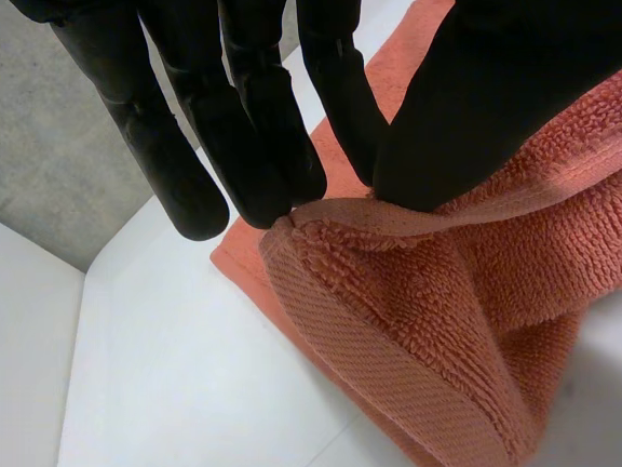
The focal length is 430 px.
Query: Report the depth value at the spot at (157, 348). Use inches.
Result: 13.5 in
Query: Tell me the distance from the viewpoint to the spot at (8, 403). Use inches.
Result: 14.0 in
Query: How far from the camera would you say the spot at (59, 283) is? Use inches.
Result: 22.2 in
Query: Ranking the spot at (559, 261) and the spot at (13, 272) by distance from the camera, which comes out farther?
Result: the spot at (13, 272)
